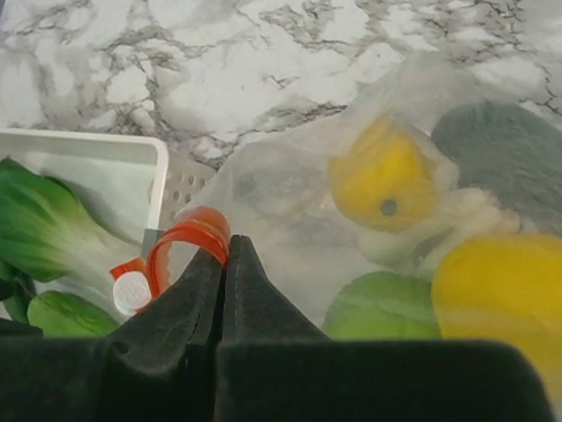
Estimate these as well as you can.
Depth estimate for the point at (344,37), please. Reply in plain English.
The distance between the camera and the point at (344,37) comes out to 40.6 cm.

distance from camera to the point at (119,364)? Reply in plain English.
The point at (119,364) lies at roughly 4.0 cm from the camera.

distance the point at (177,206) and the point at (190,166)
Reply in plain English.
Measured in 3D, the distance from the point at (177,206) to the point at (190,166) is 3.5 cm.

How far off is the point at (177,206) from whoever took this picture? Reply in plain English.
The distance between the lens and the point at (177,206) is 39.1 cm.

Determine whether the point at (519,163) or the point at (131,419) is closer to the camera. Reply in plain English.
Of the point at (519,163) and the point at (131,419), nearest the camera position is the point at (131,419).

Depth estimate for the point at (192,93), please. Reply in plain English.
In camera coordinates, the point at (192,93) has a depth of 47.3 cm.

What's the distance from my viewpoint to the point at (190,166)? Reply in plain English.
The range from the camera to the point at (190,166) is 40.6 cm.

